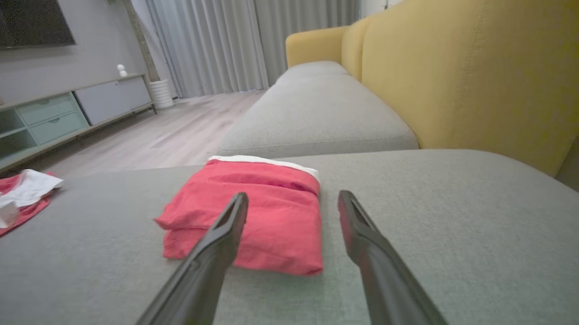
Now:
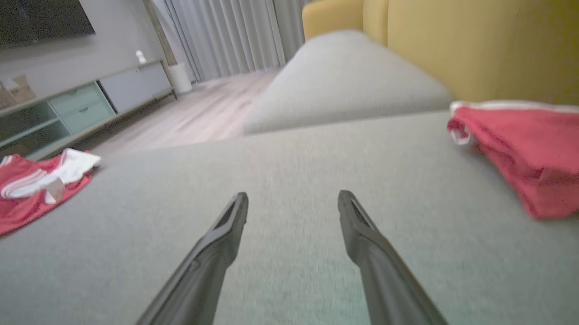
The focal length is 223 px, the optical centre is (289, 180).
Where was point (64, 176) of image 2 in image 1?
[19, 199]
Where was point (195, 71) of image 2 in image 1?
[177, 88]
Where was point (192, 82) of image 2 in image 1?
[174, 98]
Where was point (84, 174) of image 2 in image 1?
[42, 197]
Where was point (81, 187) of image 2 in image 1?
[37, 212]
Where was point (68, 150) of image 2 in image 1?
[27, 170]
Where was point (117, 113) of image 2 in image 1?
[91, 125]
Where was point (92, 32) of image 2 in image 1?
[72, 43]
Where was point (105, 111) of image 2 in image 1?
[78, 123]
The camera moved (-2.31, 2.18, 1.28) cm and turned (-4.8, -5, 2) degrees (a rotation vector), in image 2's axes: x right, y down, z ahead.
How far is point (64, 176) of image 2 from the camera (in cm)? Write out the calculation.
Same point in image 1: (19, 199)
Lens distortion: too large to triangulate
Depth by eye ≈ 38.6 cm
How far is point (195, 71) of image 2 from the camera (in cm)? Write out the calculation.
Same point in image 1: (177, 88)
Lens distortion: small
Corrected for the turn = (177, 88) rotated by (4.8, 5, -2) degrees = (193, 73)
Parallax in x = 193 - 195 = -2 px, too small to triangulate
Depth by eye ≈ 370.7 cm
